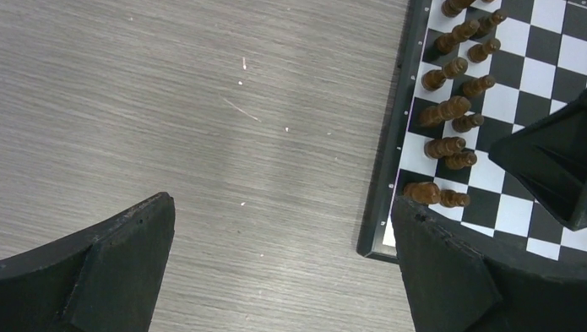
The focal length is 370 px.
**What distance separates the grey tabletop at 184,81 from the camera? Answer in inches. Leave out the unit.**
11.9

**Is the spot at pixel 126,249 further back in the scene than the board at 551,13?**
no

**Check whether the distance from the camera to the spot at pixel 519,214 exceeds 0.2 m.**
yes

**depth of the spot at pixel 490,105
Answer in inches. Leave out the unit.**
12.6

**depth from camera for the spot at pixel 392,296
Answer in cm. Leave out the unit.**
31.8

